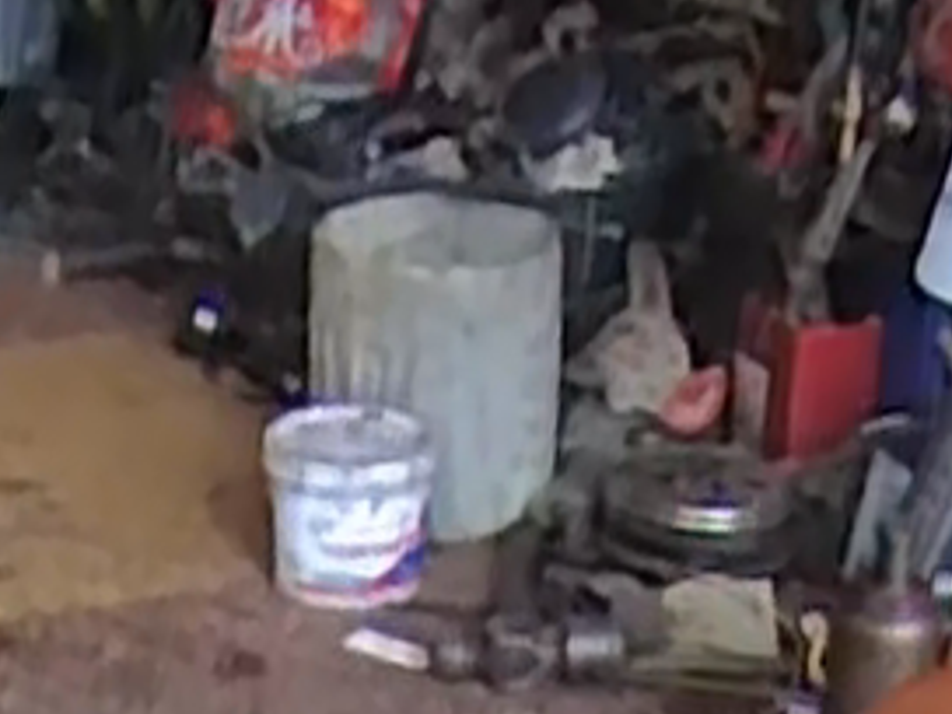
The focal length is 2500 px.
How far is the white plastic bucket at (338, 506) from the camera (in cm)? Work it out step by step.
Edge pixels: (347, 403), (347, 609)
Actual span ≈ 14.3 cm
Apparent span = 609 - 403 = 206 px
Distance = focal length * actual span / apparent span = 2500 * 14.3 / 206 = 173.5 cm
